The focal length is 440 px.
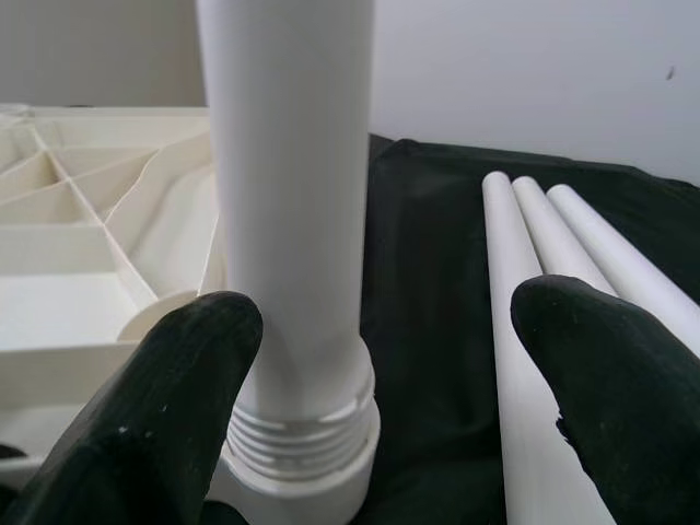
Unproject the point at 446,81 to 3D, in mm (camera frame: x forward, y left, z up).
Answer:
(455, -100, 178)

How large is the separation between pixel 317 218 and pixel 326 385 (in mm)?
45

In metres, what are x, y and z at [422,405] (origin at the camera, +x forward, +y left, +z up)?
(0.179, -0.030, -0.062)

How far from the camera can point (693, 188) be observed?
417mm

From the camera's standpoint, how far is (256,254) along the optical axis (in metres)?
0.097

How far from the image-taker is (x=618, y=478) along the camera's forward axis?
65mm

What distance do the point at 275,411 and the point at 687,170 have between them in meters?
0.464

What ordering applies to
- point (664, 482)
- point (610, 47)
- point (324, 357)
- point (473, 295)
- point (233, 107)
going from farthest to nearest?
point (610, 47)
point (473, 295)
point (324, 357)
point (233, 107)
point (664, 482)

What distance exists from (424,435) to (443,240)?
18.2 cm

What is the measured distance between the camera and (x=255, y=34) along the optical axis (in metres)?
0.077

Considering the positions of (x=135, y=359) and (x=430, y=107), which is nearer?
(x=135, y=359)

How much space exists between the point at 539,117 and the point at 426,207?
172 mm

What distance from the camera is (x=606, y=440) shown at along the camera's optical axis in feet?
0.219

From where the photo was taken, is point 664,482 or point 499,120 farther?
point 499,120

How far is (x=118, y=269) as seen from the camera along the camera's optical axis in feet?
0.800

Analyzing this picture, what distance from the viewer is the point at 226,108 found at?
0.278 ft

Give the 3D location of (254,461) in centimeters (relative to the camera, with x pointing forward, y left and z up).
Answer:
(11.6, 2.5, -5.5)

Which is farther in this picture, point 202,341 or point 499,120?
point 499,120

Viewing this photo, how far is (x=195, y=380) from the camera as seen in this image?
0.218ft

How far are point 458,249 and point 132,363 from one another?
0.272m

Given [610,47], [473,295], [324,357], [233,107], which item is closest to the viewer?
[233,107]

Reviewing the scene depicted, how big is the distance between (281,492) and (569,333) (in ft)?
0.272

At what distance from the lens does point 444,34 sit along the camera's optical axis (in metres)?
0.438
